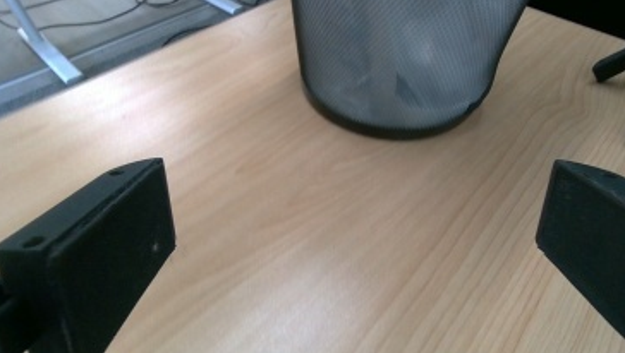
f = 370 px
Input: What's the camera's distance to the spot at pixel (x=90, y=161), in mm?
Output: 326 mm.
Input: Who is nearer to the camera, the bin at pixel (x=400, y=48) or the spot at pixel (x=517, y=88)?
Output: The bin at pixel (x=400, y=48).
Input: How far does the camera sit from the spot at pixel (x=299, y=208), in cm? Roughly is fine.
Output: 29 cm.
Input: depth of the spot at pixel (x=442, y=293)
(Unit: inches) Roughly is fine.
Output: 10 in.
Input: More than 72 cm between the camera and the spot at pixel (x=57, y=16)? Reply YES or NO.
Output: YES.
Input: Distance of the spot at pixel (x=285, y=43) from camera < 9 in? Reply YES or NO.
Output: NO.
